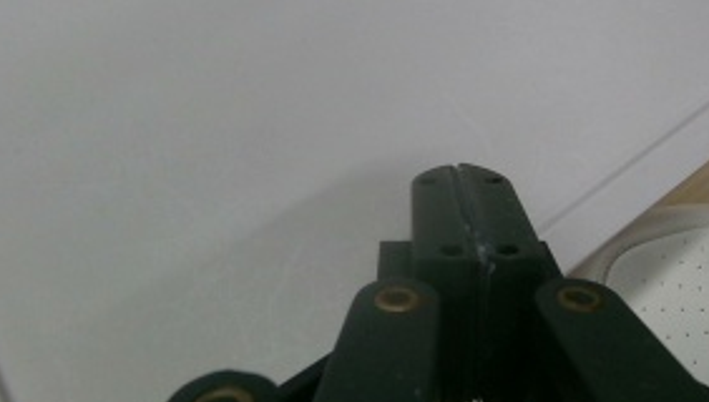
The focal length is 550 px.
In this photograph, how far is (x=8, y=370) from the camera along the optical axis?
11.4 centimetres

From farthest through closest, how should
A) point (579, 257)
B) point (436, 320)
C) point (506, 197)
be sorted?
point (579, 257) > point (506, 197) > point (436, 320)

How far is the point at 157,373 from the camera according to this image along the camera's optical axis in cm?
11.4

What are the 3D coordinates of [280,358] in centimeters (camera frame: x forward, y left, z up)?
(11.5, 1.5, -3.2)

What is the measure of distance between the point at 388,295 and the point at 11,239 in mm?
93

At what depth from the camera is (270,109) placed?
13.4cm

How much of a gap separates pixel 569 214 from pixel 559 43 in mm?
47

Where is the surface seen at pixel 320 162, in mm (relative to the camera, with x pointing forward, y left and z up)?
(129, 8, 9)

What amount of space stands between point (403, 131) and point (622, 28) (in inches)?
2.56

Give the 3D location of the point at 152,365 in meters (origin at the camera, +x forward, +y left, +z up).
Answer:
(0.115, 0.040, -0.033)

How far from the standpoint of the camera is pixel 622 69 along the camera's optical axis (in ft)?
0.43

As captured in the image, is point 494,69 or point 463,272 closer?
point 463,272

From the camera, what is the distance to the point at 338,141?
0.13 m

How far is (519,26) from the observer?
13.8 cm

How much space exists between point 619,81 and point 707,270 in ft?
0.67

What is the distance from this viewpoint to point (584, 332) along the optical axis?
0.06 metres

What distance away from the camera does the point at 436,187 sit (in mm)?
94

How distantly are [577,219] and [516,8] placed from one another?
60mm

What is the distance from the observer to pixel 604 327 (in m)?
0.06

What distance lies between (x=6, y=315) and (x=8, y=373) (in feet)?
0.04

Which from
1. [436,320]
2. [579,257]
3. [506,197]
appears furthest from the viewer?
[579,257]

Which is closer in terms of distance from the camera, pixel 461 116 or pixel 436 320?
pixel 436 320

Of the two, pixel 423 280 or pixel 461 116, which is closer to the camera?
pixel 423 280
